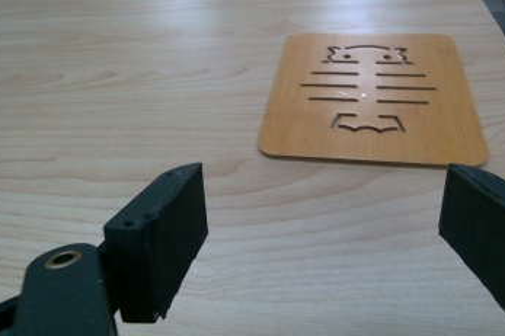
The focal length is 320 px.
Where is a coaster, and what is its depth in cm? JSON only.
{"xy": [370, 101], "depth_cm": 22.0}
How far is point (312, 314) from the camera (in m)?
0.143
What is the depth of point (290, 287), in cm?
15.1
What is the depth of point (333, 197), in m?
0.180
